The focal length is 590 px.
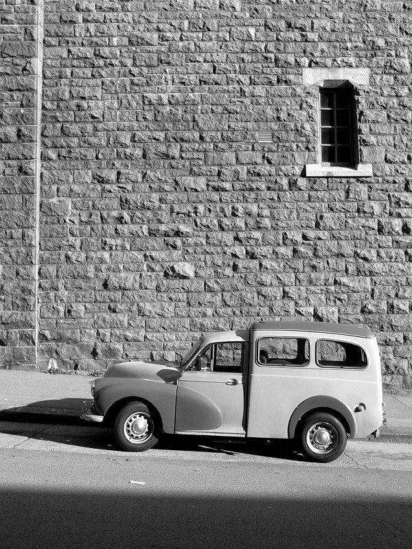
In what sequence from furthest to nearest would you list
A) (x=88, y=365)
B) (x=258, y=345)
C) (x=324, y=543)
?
(x=88, y=365) > (x=258, y=345) > (x=324, y=543)

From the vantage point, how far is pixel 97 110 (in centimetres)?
1159

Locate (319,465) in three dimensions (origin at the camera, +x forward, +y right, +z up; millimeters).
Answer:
(6750, 1308, -2201)

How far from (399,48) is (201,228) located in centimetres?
527

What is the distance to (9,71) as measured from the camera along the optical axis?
1159 centimetres

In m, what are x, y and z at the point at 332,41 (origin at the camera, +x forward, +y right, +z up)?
(11.59, 2.49, 4.61)

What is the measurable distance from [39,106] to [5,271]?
10.9 feet

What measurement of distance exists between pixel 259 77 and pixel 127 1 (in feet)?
10.1

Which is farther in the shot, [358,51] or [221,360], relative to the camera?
[358,51]

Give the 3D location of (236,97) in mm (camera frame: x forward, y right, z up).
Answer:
(11531, 601, 3476)

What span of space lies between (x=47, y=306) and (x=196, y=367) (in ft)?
17.3

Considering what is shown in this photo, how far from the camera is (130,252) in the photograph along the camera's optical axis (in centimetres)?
1143

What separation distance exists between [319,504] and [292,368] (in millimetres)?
1945

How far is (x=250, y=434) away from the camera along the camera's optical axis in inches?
269

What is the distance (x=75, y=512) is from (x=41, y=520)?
1.02 ft

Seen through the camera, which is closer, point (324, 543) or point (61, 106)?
point (324, 543)

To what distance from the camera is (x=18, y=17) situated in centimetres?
1164

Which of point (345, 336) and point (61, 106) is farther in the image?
point (61, 106)

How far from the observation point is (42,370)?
11.2 m

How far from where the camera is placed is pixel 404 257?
37.0 ft

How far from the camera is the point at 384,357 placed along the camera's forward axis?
1112cm

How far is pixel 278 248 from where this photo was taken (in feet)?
37.2

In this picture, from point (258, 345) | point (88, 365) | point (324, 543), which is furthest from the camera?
point (88, 365)
